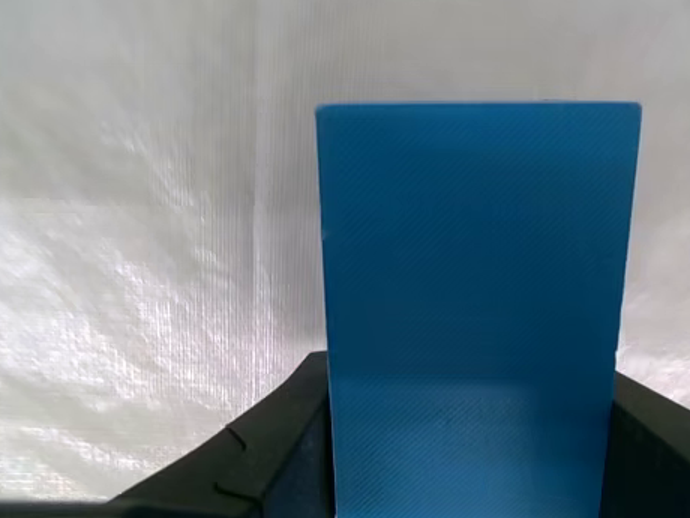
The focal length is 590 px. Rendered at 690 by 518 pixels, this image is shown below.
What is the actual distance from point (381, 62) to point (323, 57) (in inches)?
0.54

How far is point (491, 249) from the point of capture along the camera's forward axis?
0.075 meters

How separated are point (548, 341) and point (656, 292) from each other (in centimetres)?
9.0

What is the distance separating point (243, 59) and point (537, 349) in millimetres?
100

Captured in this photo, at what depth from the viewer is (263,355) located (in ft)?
0.508

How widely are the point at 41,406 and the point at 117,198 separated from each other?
59mm

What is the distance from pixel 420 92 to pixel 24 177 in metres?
0.097

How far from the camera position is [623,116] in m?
0.070

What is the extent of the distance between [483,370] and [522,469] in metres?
0.017

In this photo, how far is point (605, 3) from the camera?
13.6 cm

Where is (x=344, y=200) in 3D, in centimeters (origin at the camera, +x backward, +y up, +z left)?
(-7.5, 0.7, 0.0)

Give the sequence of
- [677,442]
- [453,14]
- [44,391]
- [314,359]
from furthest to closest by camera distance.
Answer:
1. [44,391]
2. [453,14]
3. [314,359]
4. [677,442]

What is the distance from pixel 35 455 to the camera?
16.2cm

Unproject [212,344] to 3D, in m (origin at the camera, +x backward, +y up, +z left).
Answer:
(-0.155, -0.022, 0.034)

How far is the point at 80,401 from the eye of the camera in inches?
6.23

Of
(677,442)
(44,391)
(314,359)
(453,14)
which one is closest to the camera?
(677,442)

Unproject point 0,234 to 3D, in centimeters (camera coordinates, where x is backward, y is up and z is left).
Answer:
(-15.2, 0.6, 8.4)

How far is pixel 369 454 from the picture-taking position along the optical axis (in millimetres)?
83

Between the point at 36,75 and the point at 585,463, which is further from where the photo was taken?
the point at 36,75

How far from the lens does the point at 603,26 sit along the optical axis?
0.137 metres

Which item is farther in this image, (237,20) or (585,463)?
(237,20)

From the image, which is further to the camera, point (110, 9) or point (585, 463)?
point (110, 9)

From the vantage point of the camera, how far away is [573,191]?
73mm
